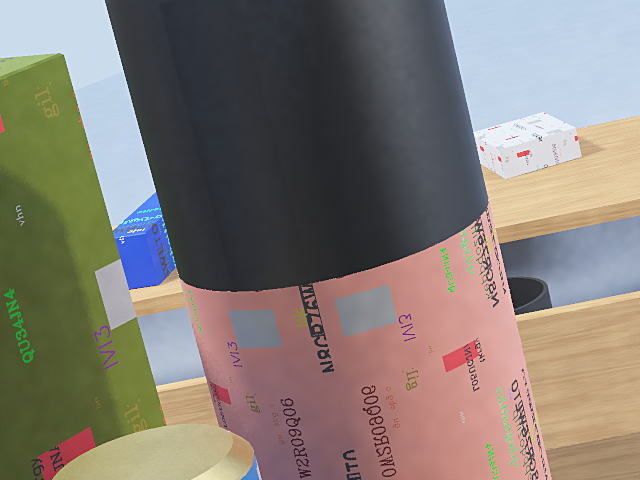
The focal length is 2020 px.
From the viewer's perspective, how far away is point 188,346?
170.8 centimetres

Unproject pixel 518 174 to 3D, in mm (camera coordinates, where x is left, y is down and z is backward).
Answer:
(-167, -55, -1703)

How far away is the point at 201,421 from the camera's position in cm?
143.9

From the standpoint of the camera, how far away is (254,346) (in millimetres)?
528

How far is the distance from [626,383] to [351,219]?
919mm

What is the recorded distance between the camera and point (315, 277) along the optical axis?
1.691 ft

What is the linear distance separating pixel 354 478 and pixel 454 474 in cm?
2.7

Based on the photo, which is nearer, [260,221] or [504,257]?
[260,221]

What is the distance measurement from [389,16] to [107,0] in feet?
0.249

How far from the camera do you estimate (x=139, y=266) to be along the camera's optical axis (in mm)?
1642

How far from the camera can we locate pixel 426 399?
527 mm

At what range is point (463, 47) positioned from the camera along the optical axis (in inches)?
213.69

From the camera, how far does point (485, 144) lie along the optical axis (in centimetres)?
173.5

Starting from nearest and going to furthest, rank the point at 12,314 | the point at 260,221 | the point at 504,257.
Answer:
the point at 260,221 < the point at 12,314 < the point at 504,257

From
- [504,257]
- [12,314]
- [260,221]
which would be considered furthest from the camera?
[504,257]

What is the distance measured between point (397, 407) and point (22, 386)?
0.138 m

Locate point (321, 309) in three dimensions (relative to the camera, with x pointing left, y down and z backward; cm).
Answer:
(0.0, 1.8, -51.8)

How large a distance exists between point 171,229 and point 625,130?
1267 millimetres

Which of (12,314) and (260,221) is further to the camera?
(12,314)

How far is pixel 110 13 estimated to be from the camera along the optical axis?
528 millimetres

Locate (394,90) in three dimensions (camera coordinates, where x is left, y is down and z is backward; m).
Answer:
(-0.019, -0.038, -0.511)

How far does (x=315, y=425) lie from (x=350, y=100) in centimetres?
8.7
